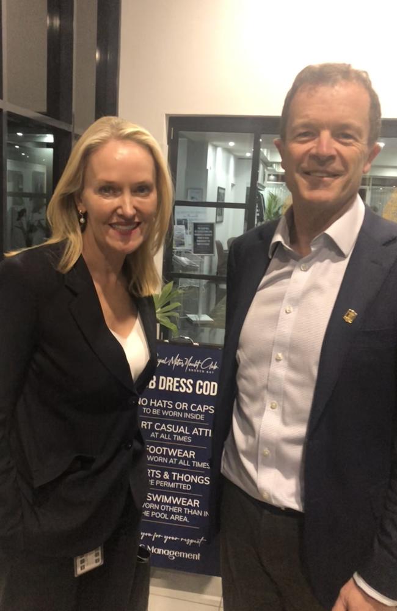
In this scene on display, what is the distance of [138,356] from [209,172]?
243 cm

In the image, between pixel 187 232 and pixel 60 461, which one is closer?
pixel 60 461

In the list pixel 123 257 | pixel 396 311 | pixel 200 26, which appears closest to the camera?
pixel 396 311

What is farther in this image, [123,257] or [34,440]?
[123,257]

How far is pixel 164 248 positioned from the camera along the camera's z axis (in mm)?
3527

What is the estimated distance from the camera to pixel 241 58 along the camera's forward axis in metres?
3.09

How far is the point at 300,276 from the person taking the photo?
1165 mm

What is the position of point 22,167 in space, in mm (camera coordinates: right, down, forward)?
(-960, -751, 2648)

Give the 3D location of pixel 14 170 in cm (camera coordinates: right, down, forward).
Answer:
(-96, -70, 254)

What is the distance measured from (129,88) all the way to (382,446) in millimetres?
2964

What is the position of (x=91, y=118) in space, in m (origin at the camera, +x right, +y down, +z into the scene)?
(-0.76, -1.33, 3.46)

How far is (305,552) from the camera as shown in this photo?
1.16m

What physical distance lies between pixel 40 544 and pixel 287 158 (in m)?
1.13

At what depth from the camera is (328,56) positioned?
2975mm

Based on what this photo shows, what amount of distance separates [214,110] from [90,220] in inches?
85.6

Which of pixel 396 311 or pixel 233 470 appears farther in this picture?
pixel 233 470

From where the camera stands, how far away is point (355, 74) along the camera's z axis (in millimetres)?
1077

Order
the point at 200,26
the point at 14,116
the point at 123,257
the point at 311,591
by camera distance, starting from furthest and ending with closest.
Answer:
the point at 200,26
the point at 14,116
the point at 123,257
the point at 311,591

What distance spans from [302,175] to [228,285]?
1.52 feet

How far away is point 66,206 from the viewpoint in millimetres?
1354

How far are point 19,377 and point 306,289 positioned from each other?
2.39ft

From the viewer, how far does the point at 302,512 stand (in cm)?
117

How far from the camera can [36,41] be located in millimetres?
2791
